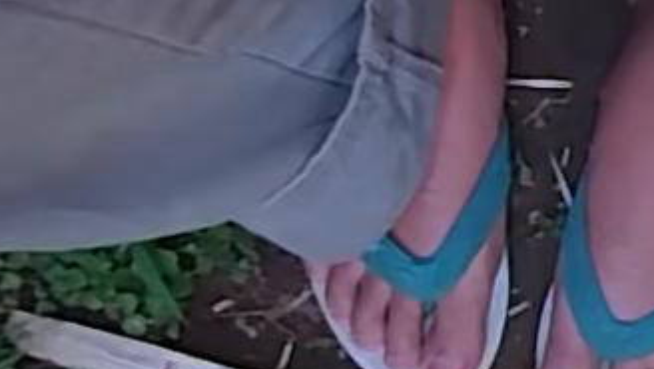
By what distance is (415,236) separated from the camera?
21.24 inches

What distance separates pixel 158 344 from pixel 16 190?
25.1cm

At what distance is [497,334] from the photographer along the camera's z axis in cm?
55.9

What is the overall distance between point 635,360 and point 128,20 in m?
0.316

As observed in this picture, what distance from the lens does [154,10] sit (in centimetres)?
31.6

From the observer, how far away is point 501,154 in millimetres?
543

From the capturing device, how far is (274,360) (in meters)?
0.594

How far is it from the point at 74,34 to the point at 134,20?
0.066 ft

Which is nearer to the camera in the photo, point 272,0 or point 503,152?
point 272,0

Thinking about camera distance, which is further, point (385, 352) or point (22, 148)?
point (385, 352)

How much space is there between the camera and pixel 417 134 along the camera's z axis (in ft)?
1.533

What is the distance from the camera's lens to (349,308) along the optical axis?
0.570m

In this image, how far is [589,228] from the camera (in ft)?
1.694

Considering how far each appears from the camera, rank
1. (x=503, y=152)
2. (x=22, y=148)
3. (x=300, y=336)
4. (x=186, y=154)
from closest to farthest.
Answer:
1. (x=22, y=148)
2. (x=186, y=154)
3. (x=503, y=152)
4. (x=300, y=336)

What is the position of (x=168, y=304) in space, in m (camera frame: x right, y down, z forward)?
(-0.080, 0.061, 0.591)

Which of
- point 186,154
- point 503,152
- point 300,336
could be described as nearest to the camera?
point 186,154

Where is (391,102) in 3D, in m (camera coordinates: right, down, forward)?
(0.026, -0.032, 0.453)

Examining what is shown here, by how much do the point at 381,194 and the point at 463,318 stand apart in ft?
0.357

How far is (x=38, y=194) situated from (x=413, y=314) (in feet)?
0.792

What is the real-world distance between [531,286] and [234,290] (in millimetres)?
156

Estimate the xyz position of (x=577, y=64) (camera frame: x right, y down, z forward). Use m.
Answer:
(0.130, -0.062, 0.584)

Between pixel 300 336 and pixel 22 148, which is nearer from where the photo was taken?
pixel 22 148

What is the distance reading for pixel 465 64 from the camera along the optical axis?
1.688ft
